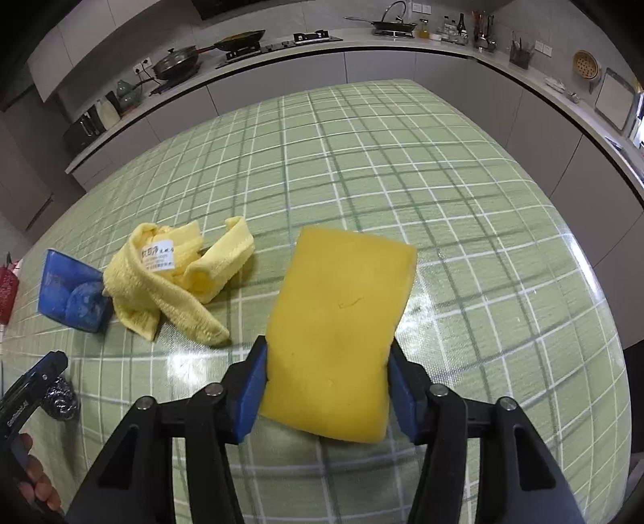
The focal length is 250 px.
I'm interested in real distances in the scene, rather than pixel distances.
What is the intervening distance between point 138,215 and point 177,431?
0.831ft

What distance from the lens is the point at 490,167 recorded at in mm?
182

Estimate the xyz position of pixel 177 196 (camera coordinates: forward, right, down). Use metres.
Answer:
(0.215, -0.153, -0.085)

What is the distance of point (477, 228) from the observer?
0.499ft

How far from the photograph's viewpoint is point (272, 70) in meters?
0.95

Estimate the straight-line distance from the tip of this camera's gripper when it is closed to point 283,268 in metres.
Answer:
0.06

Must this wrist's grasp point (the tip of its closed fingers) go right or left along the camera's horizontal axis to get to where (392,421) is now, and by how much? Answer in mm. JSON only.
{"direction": "right", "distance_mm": 33}

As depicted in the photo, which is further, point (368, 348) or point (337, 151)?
point (337, 151)

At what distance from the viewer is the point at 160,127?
1.05 m

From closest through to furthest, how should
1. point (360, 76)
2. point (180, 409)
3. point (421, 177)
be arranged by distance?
1. point (180, 409)
2. point (421, 177)
3. point (360, 76)

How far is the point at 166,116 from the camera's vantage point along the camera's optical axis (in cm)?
100.9

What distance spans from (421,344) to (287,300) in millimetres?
74

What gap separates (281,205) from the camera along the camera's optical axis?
0.599 ft

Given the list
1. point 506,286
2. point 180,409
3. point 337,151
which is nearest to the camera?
point 180,409

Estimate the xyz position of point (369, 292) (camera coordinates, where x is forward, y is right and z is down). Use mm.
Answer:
(111, 20, 6)

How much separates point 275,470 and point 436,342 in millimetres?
110

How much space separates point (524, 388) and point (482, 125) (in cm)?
177.4

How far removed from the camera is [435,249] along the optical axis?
14.8 centimetres

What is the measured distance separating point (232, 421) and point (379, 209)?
15.5 centimetres

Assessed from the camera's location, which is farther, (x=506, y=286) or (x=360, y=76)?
(x=360, y=76)

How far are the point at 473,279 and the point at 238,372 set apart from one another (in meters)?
0.14

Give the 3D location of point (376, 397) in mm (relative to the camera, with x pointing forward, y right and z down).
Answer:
(96, 22, 51)

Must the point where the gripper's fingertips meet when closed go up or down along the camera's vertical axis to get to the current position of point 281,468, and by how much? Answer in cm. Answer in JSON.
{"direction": "down", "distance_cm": 6.1}

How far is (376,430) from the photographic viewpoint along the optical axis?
0.300 feet

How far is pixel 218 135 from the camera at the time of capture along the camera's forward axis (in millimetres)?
270

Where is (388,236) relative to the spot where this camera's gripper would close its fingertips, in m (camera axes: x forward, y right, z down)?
(0.027, 0.041, -0.064)

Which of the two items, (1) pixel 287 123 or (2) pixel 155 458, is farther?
(1) pixel 287 123
